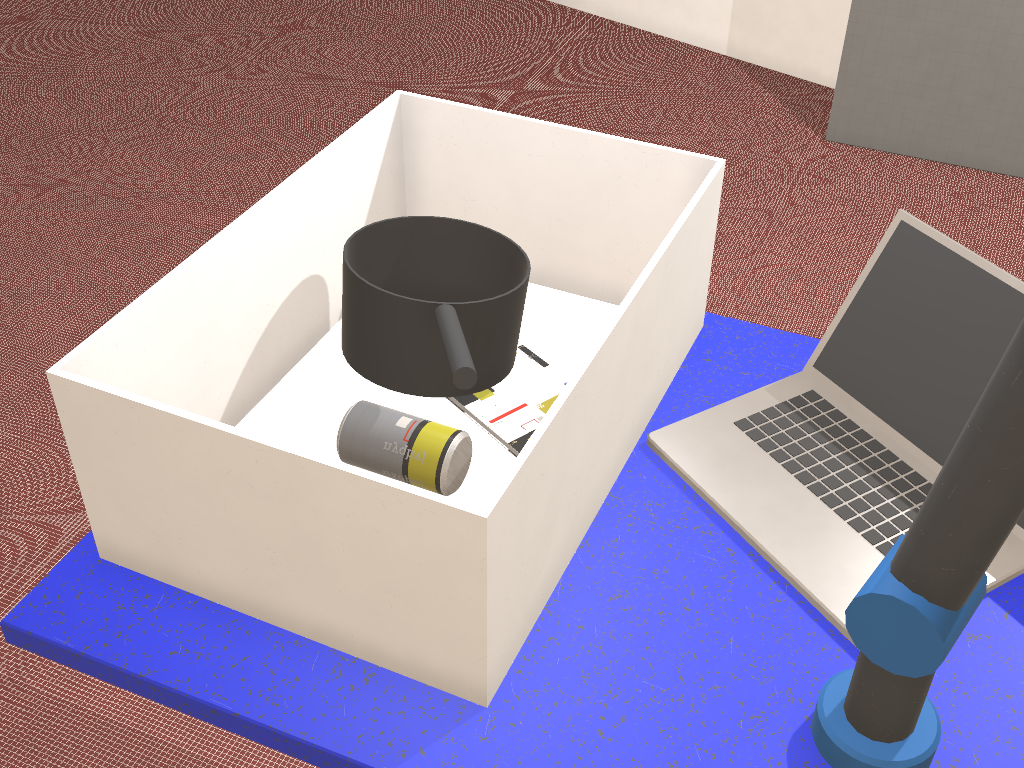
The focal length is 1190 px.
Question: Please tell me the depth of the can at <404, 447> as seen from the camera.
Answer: ~1.15 metres.

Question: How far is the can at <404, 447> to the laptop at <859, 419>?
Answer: ~0.49 metres.

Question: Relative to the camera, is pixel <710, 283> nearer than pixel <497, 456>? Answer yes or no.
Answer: No.

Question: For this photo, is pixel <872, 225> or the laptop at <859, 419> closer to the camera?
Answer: The laptop at <859, 419>.

